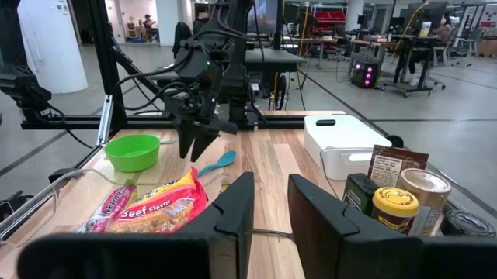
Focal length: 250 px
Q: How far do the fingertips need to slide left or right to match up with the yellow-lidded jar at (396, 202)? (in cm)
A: right: 16.6 cm
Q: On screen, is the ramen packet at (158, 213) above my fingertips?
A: no
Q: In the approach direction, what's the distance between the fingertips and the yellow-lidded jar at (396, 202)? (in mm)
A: 160 mm
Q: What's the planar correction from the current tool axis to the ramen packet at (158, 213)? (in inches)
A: left: 4.2 in; down: 4.3 in
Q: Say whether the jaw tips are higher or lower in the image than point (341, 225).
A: higher
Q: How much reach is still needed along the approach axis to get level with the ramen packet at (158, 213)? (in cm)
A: 12.5 cm
